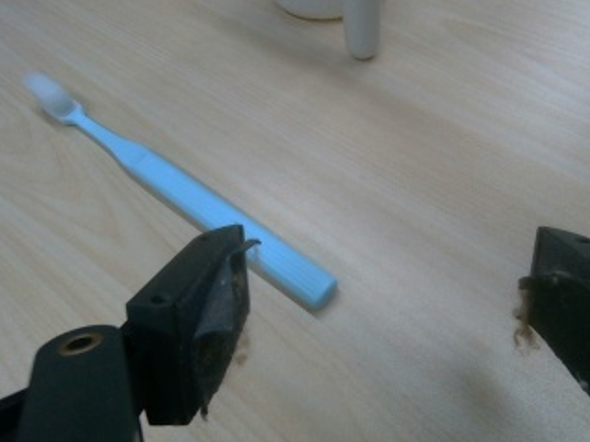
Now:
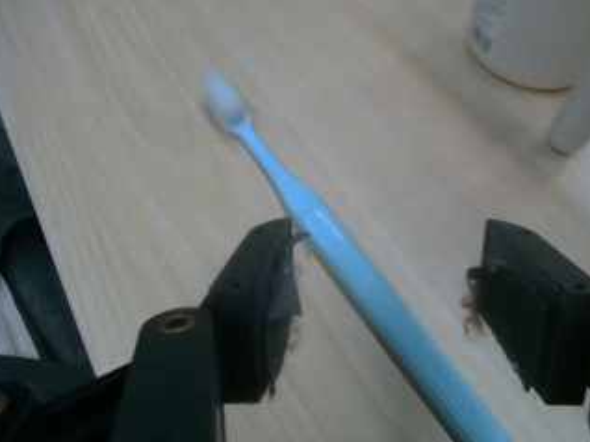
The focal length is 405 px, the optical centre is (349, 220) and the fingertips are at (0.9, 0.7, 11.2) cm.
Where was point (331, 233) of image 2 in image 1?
[163, 171]
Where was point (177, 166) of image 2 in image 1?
[20, 163]
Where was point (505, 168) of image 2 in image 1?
[317, 84]
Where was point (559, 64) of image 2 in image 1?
out of view
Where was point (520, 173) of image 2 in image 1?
[331, 85]
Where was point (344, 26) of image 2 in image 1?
[161, 15]
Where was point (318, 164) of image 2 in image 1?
[148, 125]
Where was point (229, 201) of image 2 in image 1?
[70, 176]
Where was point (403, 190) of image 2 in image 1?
[229, 125]
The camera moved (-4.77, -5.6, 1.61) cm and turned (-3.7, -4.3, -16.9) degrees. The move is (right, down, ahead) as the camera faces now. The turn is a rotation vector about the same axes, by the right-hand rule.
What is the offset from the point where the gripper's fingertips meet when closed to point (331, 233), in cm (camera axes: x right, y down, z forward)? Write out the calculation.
Match in image 1: (163, 171)
Lens distortion: small
Without the rotation = (163, 171) rotated by (3.7, 4.3, 16.9) degrees = (221, 99)
Shift in y = 99 − 233 = -134 px
Pixels from centre = 99 − 220 = -121 px
Depth = (focal length × move down − pixels from centre × move ahead) / shift = (405 × (-5.6) − (-121) × 1.61) / (-134) = (-2268 − (-194.81)) / (-134) = -2073.19 / (-134) = 15.5 cm
Right of the camera = (x − centre x) × depth / focal length = (331 − 349) × 15.5 / 405 = -0.7 cm
Down from the camera = (y − centre y) × depth / focal length = (233 − 220) × 15.5 / 405 = 0.5 cm
From the fingertips = (right, down, depth) − fingertips = (-0.7, 0.5, 15.5) − (0.9, 0.7, 11.2) = (-1.6, -0.2, 4.3) cm
Between the fingers? no
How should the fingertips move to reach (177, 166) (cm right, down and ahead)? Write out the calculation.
Match in image 1: (20, 163)
Lens distortion: small
Without the rotation = (20, 163) rotated by (3.7, 4.3, 16.9) degrees = (95, 54)
Shift in y = 54 − 166 = -112 px
Pixels from centre = 54 − 220 = -166 px
Depth = (focal length × move down − pixels from centre × move ahead) / shift = (405 × (-5.6) − (-166) × 1.61) / (-112) = (-2268 − (-267.26)) / (-112) = -2000.74 / (-112) = 17.9 cm
Right of the camera = (x − centre x) × depth / focal length = (177 − 349) × 17.9 / 405 = -7.6 cm
Down from the camera = (y − centre y) × depth / focal length = (166 − 220) × 17.9 / 405 = -2.4 cm
From the fingertips = (right, down, depth) − fingertips = (-7.6, -2.4, 17.9) − (0.9, 0.7, 11.2) = (-8.5, -3.1, 6.7) cm
Between the fingers? no
